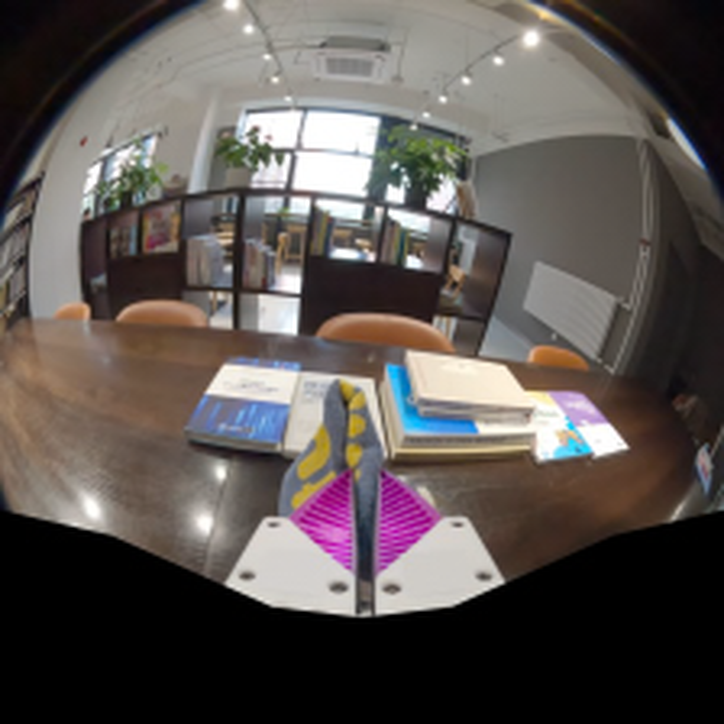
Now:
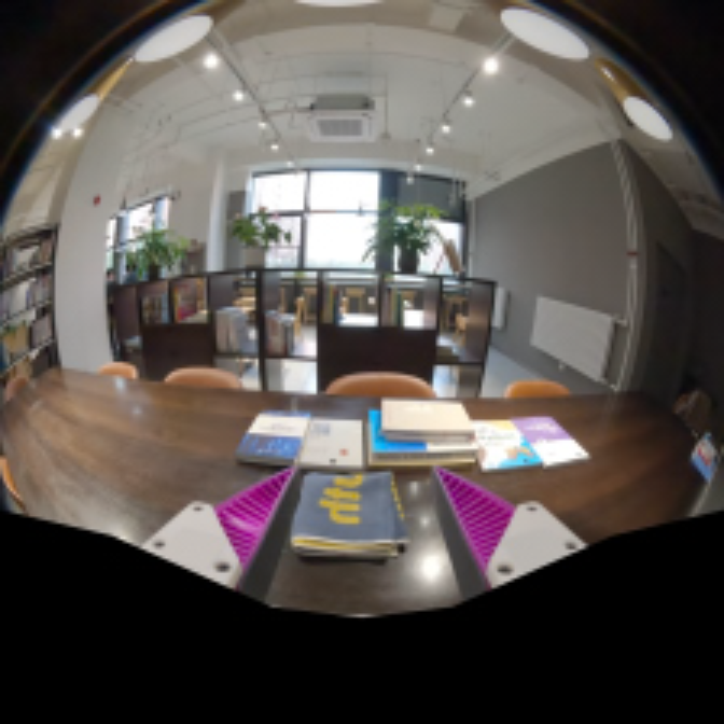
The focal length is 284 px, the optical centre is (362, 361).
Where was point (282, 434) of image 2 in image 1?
[258, 399]
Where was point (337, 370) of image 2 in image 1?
[325, 309]
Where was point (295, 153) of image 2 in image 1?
[295, 90]
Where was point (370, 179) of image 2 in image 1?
[369, 123]
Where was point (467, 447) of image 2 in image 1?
[523, 429]
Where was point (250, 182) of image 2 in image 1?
[242, 118]
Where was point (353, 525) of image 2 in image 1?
hidden
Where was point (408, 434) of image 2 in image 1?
[454, 407]
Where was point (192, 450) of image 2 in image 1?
[129, 421]
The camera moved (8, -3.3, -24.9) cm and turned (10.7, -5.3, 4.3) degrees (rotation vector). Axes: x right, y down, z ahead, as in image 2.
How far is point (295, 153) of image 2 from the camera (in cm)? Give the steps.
In image 1: (295, 90)
Lens distortion: too large to triangulate
Depth by eye: about 442.8 cm
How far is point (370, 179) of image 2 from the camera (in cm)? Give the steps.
In image 1: (369, 123)
Lens distortion: too large to triangulate
Depth by eye: about 512.8 cm
